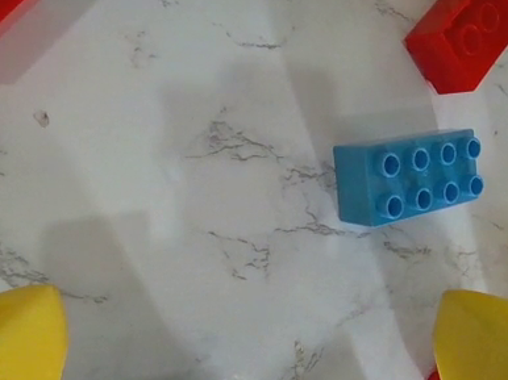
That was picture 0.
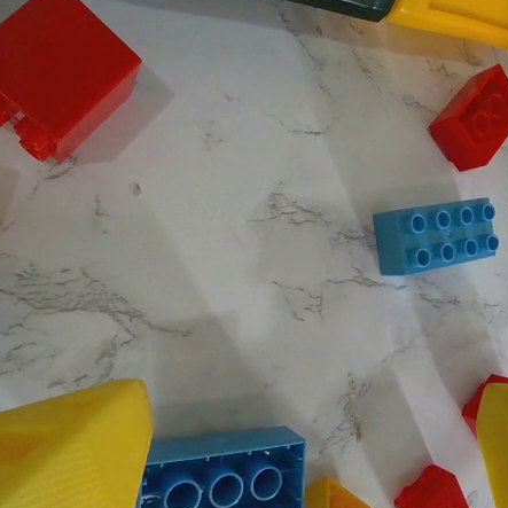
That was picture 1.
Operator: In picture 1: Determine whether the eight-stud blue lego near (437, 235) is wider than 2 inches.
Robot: no
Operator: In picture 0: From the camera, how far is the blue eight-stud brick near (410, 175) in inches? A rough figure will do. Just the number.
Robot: 8
